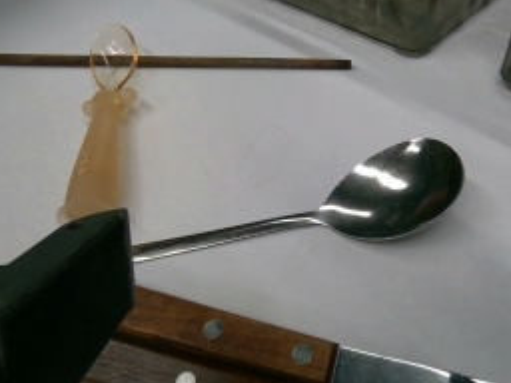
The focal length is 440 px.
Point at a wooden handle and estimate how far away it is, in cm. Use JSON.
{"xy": [166, 322], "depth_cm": 12.9}
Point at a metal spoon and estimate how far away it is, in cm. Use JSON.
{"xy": [400, 188], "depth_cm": 14.4}
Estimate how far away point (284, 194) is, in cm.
17.0
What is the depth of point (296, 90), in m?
0.210
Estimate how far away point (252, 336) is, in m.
0.125
